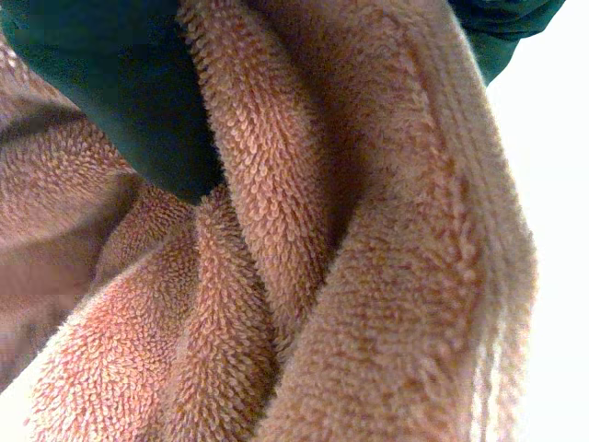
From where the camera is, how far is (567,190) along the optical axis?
545mm

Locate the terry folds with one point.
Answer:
(351, 275)

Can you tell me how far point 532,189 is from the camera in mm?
563

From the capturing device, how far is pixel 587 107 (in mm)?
532

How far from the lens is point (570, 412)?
0.545 metres

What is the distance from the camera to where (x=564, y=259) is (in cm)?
54.4

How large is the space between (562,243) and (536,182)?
10.0 centimetres

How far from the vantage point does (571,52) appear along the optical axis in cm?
54.0

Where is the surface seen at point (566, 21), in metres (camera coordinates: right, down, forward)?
(0.415, -0.296, 0.543)

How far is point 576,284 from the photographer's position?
1.767 feet

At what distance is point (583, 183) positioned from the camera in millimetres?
535

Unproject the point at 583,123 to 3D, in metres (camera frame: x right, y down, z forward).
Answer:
(0.435, -0.140, 0.534)
